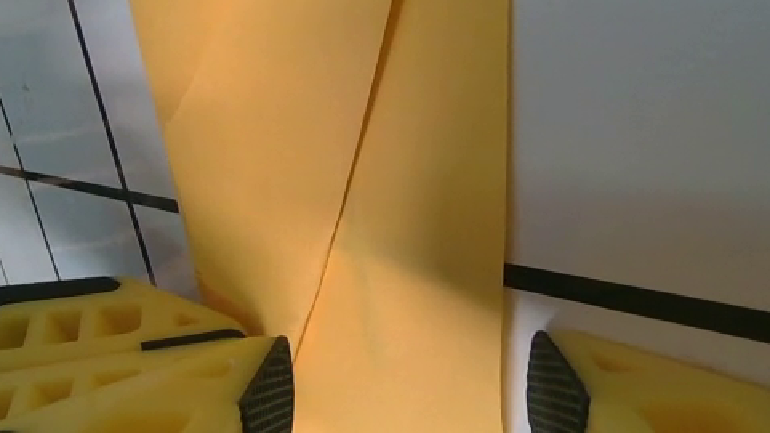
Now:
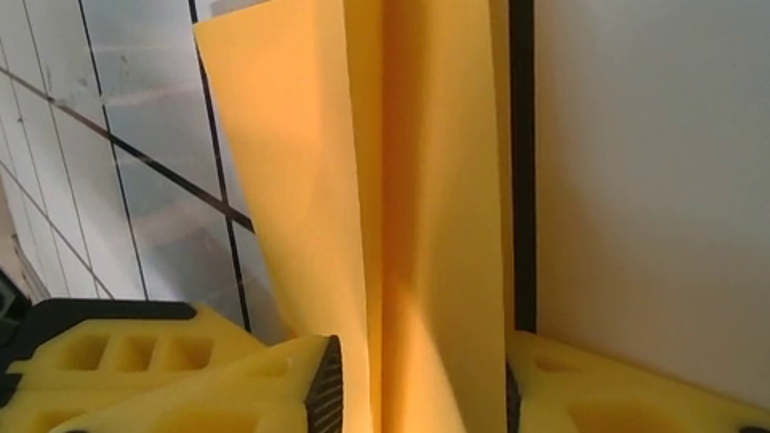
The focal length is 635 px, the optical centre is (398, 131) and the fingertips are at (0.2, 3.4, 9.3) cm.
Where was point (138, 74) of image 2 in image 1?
[42, 101]
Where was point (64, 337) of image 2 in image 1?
out of view
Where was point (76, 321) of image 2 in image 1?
out of view
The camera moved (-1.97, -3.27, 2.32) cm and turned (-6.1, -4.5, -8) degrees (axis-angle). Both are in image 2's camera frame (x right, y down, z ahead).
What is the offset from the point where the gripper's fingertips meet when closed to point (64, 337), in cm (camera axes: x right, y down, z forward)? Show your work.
Same point in image 1: out of view, so can't triangulate
Estimated depth ≈ 14.5 cm
Right of the camera = (x - centre x) · depth / focal length = (64 - 398) · 14.5 / 635 = -7.6 cm
Down from the camera = (y - centre y) · depth / focal length = (337 - 131) · 14.5 / 635 = 4.7 cm
From the fingertips = (right, down, depth) - fingertips = (-7.6, 4.7, 14.5) - (0.2, 3.4, 9.3) = (-7.8, 1.3, 5.2) cm
Between the fingers? no
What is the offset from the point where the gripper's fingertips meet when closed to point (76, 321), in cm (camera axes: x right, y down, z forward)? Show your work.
Same point in image 1: out of view, so can't triangulate
Estimated depth ≈ 14.9 cm
Right of the camera = (x - centre x) · depth / focal length = (76 - 398) · 14.9 / 635 = -7.6 cm
Down from the camera = (y - centre y) · depth / focal length = (321 - 131) · 14.9 / 635 = 4.5 cm
From the fingertips = (right, down, depth) - fingertips = (-7.6, 4.5, 14.9) - (0.2, 3.4, 9.3) = (-7.8, 1.1, 5.6) cm
Between the fingers? no
